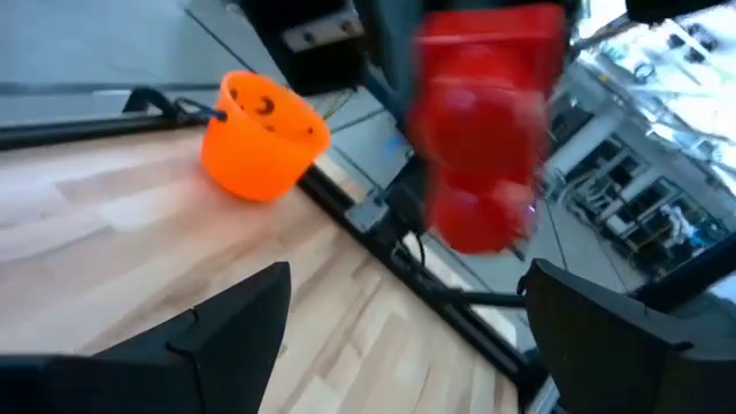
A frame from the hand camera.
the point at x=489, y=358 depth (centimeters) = 67.6
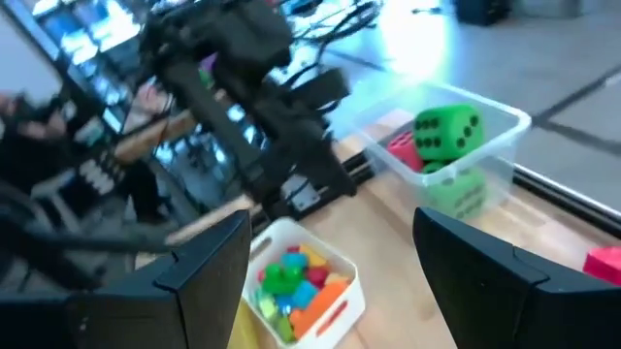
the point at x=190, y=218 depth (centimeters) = 174.1
